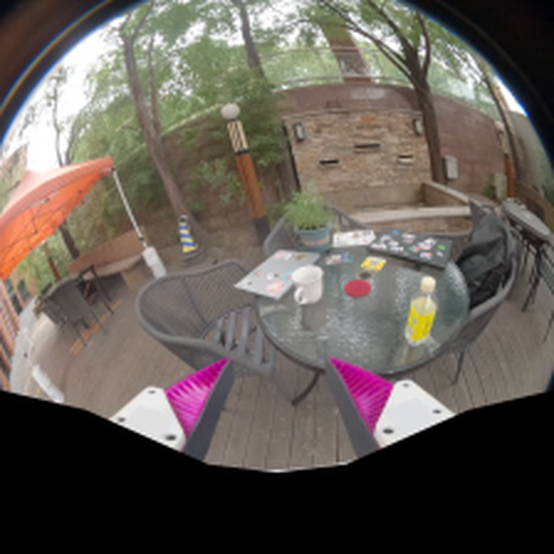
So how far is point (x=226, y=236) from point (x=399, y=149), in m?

3.58 m

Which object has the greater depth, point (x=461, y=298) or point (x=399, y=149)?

point (x=399, y=149)

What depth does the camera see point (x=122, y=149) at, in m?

2.51 m

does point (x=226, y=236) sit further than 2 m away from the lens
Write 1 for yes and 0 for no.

1

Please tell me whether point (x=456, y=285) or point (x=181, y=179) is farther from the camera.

point (x=181, y=179)

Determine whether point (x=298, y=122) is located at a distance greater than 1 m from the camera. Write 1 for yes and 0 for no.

1

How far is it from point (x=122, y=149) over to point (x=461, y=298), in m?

4.53 m

